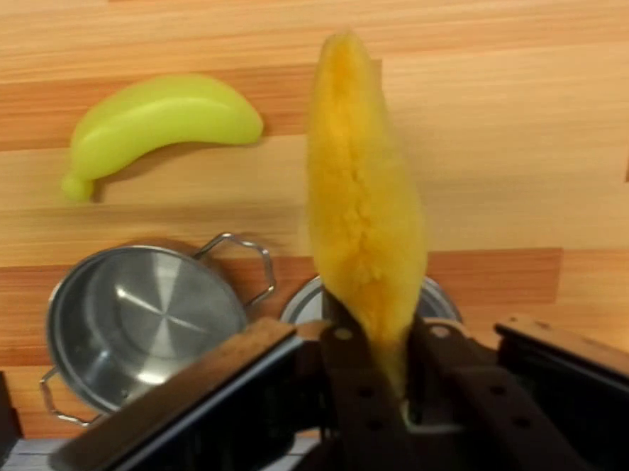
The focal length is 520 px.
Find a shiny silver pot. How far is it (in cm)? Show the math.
Location: (146, 310)
Endpoints: (54, 362), (253, 243)
Apparent size = sqrt((253 - 54)^2 + (362 - 243)^2) = 232 px
Physical size ≈ 12.0 cm
Distance = focal length * physical size / apparent size = 520 * 12.0 / 232 = 26.9 cm
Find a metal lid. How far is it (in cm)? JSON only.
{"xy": [436, 305], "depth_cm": 25.3}
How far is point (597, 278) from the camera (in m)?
0.254
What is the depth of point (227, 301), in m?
0.261
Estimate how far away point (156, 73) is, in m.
0.237
